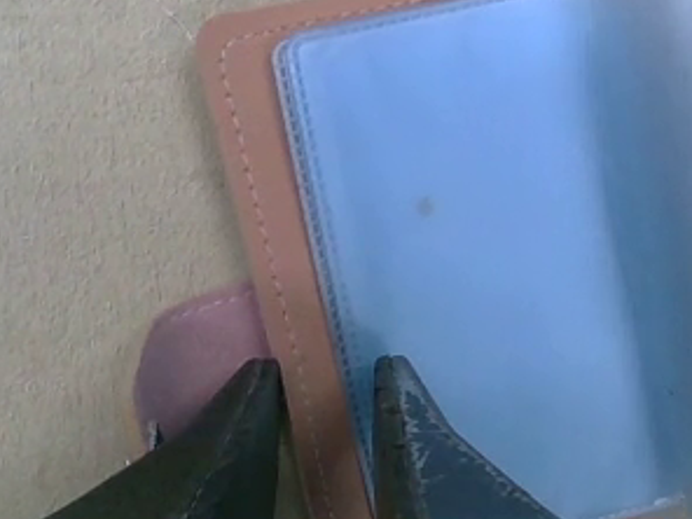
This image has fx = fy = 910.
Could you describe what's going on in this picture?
A flat, stitched item with a brown border and a shiny bluish panel lies at an angle on a beige, textured surface. A rounded purplish tab sticks out from under its left side. Two dark gripper fingers reach in from the bottom of the view.
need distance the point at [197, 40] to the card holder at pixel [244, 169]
about 22mm
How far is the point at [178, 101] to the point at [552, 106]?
about 62mm
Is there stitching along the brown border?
Yes, a line of light stitching runs along it.
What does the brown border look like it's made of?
Leather or imitation leather
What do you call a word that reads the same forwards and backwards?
It's called a palindrome.
